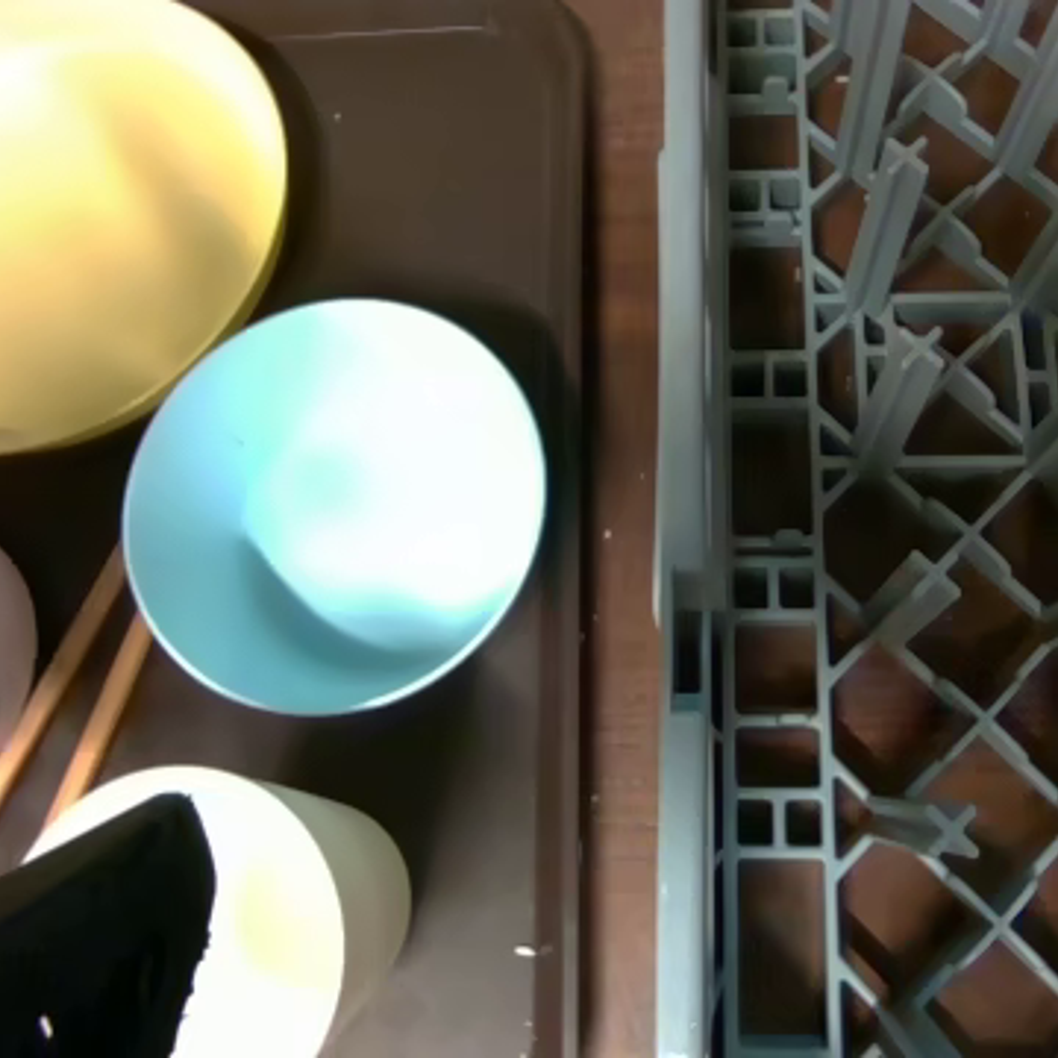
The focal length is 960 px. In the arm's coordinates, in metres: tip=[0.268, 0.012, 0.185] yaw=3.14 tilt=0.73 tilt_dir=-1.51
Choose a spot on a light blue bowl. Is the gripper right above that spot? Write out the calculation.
Light blue bowl: pixel (333, 509)
Where the gripper would land: (690, 851)
Offset right in the image: about -0.116 m
Offset up in the image: about 0.100 m
Image right, in the arm's axes = (cos(yaw), sin(yaw)) = (cos(3.14), sin(3.14)) = (-1.000, 0.002)
Image up, in the arm's axes = (-sin(yaw), cos(yaw)) = (-0.002, -1.000)
Move = offset right * image right + offset up * image up = -0.116 * (-1.000, 0.002) + 0.100 * (-0.002, -1.000) = (0.116, -0.100) m
Target = tip + move = (0.268, 0.012) + (0.116, -0.100) = (0.384, -0.088) m
Distance to move = sqrt(0.116^2 + (-0.100)^2) = 0.153 m
Lined up (within 0.02 m)? 0.153 >= 0.02, so no
